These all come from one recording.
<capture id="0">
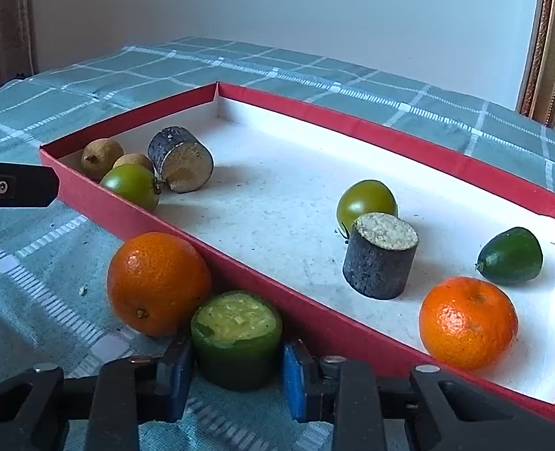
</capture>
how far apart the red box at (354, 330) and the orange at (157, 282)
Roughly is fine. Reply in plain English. About 7 centimeters.
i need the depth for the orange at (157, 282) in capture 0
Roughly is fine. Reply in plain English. Its depth is about 15 centimeters.
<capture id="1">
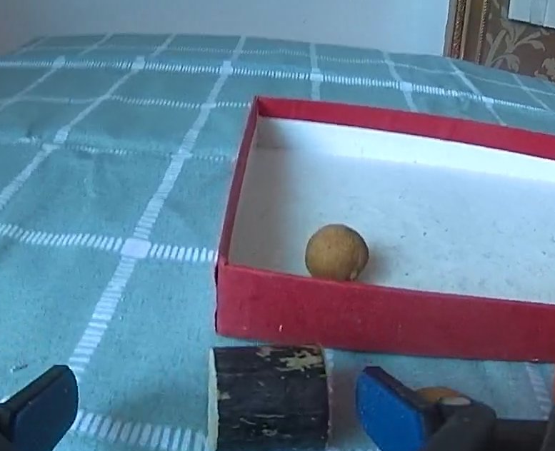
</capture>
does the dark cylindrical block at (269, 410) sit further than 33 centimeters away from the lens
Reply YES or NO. NO
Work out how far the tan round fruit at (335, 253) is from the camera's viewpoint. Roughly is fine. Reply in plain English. It's roughly 22 centimeters from the lens.
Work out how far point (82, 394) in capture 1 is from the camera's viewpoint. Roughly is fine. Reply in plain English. Roughly 17 centimeters from the viewpoint.
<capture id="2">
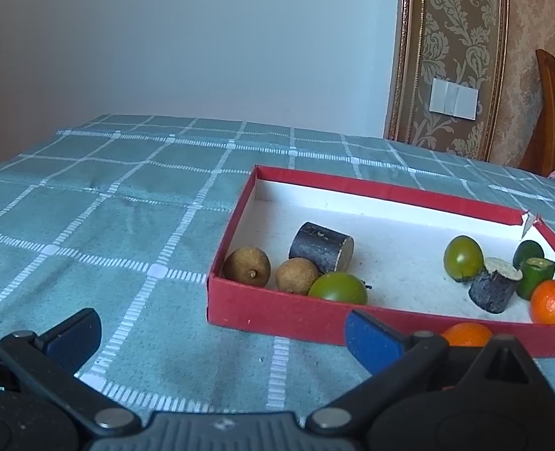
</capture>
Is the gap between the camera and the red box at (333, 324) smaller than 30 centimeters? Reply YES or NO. YES
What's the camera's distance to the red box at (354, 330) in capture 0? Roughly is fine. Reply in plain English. It's roughly 15 centimeters from the lens.
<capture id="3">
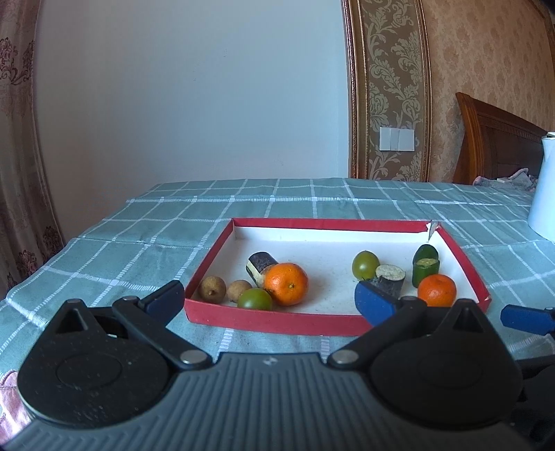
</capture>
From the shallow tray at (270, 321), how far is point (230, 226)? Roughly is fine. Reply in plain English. Looks like 19 centimeters.
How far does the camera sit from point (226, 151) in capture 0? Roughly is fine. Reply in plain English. It's 32 centimeters away.
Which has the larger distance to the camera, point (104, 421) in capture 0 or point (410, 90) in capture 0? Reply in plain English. Point (410, 90) in capture 0 is farther.
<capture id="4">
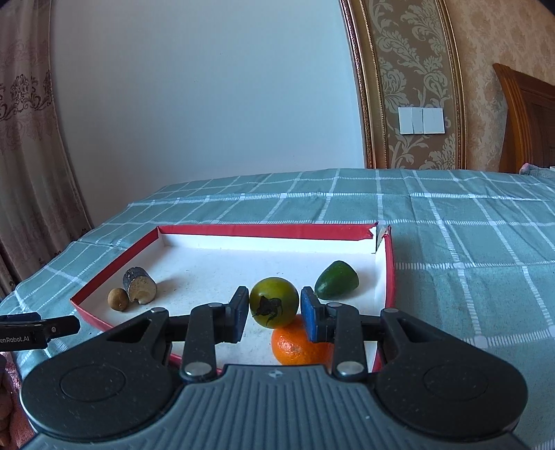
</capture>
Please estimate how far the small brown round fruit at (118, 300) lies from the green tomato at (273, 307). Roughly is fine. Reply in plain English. Straight line: 20 centimeters.
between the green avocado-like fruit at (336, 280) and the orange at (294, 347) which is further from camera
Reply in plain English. My answer is the green avocado-like fruit.
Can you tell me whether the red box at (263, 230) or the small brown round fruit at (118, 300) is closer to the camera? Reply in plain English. I'd say the small brown round fruit.
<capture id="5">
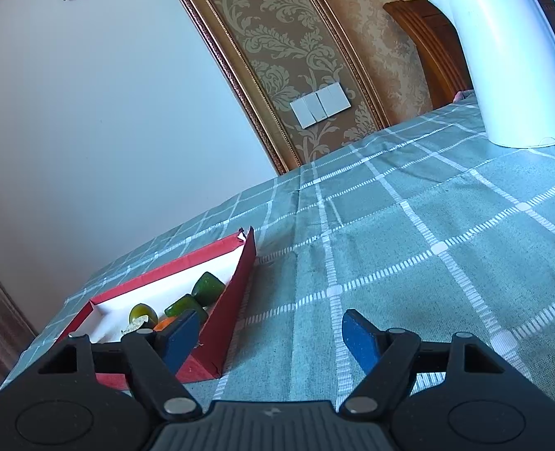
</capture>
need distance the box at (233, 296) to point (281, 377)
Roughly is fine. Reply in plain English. Around 10 centimeters.
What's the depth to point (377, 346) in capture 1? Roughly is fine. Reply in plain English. It's about 19 centimeters away.
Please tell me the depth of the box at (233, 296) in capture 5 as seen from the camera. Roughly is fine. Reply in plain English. 27 centimeters or so.
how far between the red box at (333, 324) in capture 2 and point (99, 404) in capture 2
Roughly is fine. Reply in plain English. The distance is about 15 centimeters.
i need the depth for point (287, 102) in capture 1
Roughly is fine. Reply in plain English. That's 34 centimeters.
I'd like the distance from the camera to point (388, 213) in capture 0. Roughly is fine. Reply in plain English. 23 centimeters or so.
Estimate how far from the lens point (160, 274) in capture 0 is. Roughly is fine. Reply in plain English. 15 centimeters from the camera.
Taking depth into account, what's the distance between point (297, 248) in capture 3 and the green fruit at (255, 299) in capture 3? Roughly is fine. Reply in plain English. Estimated: 15 centimeters.
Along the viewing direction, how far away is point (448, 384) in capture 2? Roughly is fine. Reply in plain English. I'd say 9 centimeters.
